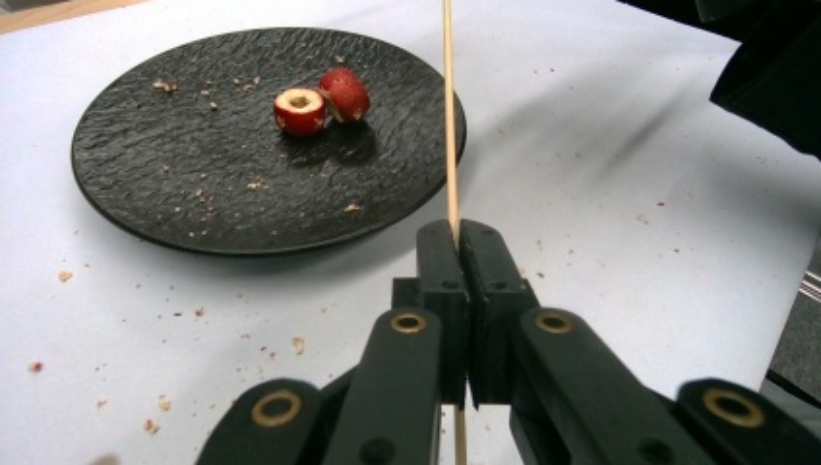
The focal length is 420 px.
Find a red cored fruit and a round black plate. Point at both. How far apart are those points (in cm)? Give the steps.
Red cored fruit: pixel (301, 113), depth ≈ 23.0 cm
Round black plate: pixel (192, 171), depth ≈ 21.7 cm
Gap in the image plane ≈ 6.3 cm
Depth gap = 23.0 − 21.7 = 1.3 cm
Total distance = √(gap in the image plane² + depth gap²) = √(6.3² + 1.3²) = 6.4 cm
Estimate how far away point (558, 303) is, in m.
0.19
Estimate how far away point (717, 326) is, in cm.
19.0
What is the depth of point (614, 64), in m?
0.35
